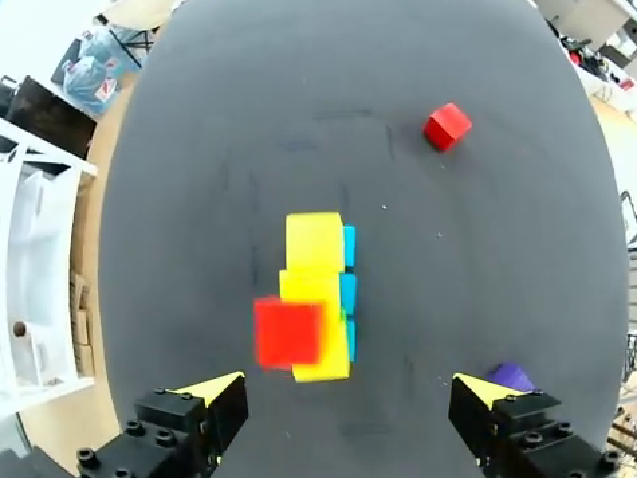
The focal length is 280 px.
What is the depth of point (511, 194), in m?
0.243
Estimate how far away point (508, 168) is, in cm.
24.4
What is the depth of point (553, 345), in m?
0.235
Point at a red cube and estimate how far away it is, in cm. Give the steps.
Location: (290, 330)
Opposite edges: (288, 302), (288, 367)
Apparent size = 367 - 302 = 65 px
Physical size ≈ 3.0 cm
Distance from the camera = focal length · physical size / apparent size = 280 · 3.0 / 65 = 12.9 cm
